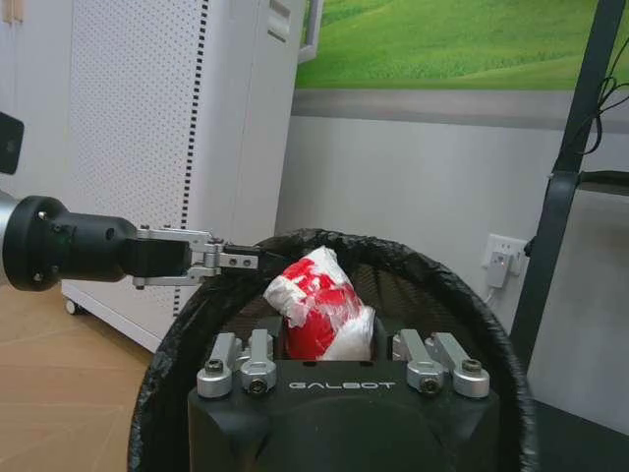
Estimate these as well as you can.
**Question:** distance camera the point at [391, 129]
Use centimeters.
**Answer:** 107.5 centimeters.

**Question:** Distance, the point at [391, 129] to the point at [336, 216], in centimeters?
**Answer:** 30.5 centimeters.

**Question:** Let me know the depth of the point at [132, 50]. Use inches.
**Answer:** 33.9 inches.

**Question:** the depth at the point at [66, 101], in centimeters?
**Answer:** 110.6 centimeters.

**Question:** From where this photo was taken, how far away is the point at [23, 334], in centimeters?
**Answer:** 99.0 centimeters.

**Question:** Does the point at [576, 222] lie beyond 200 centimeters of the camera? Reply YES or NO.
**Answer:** NO.

